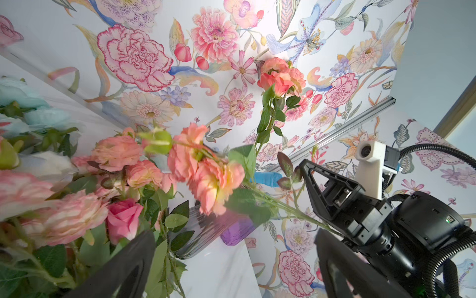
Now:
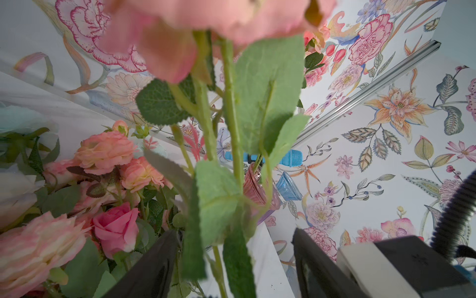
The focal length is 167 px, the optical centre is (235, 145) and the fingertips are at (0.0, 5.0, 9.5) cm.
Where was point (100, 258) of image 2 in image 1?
[105, 239]
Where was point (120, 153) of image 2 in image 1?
[130, 154]
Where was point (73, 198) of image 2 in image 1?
[90, 186]
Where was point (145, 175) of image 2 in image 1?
[147, 176]
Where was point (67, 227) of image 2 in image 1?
[97, 202]
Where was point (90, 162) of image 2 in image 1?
[105, 159]
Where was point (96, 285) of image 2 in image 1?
[101, 259]
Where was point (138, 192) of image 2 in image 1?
[140, 189]
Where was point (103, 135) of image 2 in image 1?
[118, 138]
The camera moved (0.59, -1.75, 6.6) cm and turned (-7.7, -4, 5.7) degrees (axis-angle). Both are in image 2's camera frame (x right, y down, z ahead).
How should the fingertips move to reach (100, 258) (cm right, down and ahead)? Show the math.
Same point in image 1: (105, 239)
Lens distortion: small
Corrected for the turn = (105, 239) rotated by (7.7, 4, -5.7) degrees = (138, 218)
Parallax in y = 218 − 258 = -40 px
Pixels from centre = 218 − 145 = 73 px
Depth = (focal length × move down − pixels from centre × move ahead) ÷ parallax = (167 × (-1.75) − 73 × 6.6) ÷ (-40) = (-292.25 − 481.8) ÷ (-40) = -774.05 ÷ (-40) = 19.4 cm
Right of the camera ≈ -15.8 cm
Down from the camera ≈ 12.4 cm
From the fingertips = (right, down, depth) − fingertips = (-15.8, 12.4, 19.4) − (0.0, 5.0, 9.5) = (-15.8, 7.4, 9.9) cm
Is that point where the fingertips would close? no
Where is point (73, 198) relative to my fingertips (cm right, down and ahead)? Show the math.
Same point in image 1: (90, 186)
Lens distortion: small
Corrected for the turn = (90, 186) rotated by (7.7, 4, -5.7) degrees = (116, 174)
Parallax in x = 116 − 73 = 43 px
Pixels from centre = 116 − 235 = -119 px
Depth = (focal length × move right − pixels from centre × move ahead) ÷ parallax = (167 × 0.59 − (-119) × 6.6) ÷ 43 = (98.53 − (-785.4)) ÷ 43 = 883.93 ÷ 43 = 20.6 cm
Right of the camera ≈ -20.1 cm
Down from the camera ≈ 6.2 cm
From the fingertips = (right, down, depth) − fingertips = (-20.1, 6.2, 20.6) − (0.0, 5.0, 9.5) = (-20.1, 1.2, 11.1) cm
Is that point where the fingertips would close? no
